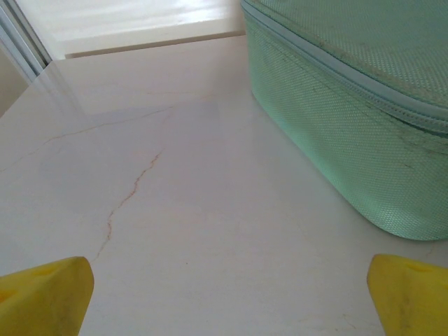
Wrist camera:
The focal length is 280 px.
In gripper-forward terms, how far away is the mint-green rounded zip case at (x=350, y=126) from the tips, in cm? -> Around 7.2 cm
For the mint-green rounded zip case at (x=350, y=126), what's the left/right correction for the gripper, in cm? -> Right by 6.5 cm
